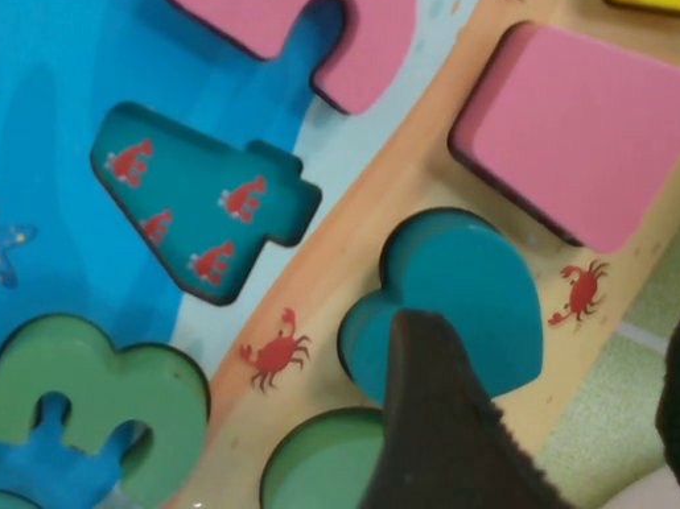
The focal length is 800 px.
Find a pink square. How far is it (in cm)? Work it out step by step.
Position in the image: (573, 135)
Edge pixels: (528, 210), (619, 48)
Size in pixels = sqrt((619 - 528)**2 + (210 - 48)**2) = 186 px
Physical size ~ 2.9 cm
Depth = focal length * physical size / size in pixels = 800 * 2.9 / 186 = 12.5 cm
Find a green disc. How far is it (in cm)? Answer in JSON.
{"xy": [321, 470], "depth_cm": 14.3}
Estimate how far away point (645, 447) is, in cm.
15.9
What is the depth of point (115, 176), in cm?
13.5
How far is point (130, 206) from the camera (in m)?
0.14
